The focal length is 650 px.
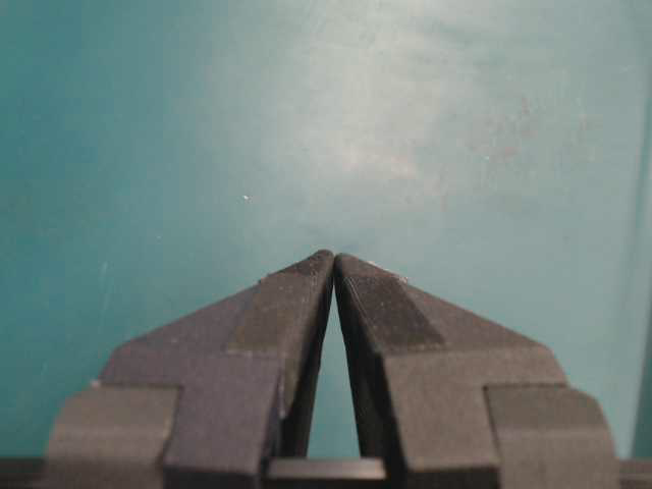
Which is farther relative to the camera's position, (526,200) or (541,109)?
(541,109)

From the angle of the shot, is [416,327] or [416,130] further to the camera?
[416,130]

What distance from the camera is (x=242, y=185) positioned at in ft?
0.765

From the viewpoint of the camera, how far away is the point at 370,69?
0.884 feet

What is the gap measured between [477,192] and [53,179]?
0.153 m

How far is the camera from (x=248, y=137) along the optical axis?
24.6cm

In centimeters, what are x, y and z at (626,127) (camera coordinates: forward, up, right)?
(25.8, 4.5, 12.5)

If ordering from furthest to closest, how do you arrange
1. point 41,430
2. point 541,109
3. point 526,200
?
1. point 541,109
2. point 526,200
3. point 41,430

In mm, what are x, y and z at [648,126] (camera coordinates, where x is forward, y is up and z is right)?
(259, 46, 134)

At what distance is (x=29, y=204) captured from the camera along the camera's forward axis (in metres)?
0.225

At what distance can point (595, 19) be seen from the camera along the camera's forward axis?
29.4 cm

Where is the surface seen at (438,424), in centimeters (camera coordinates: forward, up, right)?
(8.4, -2.4, 1.6)

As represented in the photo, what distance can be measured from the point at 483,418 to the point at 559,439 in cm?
1.3

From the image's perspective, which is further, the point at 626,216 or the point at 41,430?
the point at 626,216

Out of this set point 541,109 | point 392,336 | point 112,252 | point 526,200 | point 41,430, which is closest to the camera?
point 392,336

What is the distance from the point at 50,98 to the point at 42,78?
11 mm

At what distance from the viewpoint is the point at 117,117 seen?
248 mm

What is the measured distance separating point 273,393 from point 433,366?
0.023 metres

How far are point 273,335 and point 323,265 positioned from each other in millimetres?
49

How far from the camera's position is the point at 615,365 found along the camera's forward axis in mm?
201

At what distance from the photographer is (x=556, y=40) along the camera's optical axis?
285 millimetres

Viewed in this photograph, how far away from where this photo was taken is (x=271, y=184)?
234 millimetres

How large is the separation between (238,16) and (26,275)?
0.471 ft
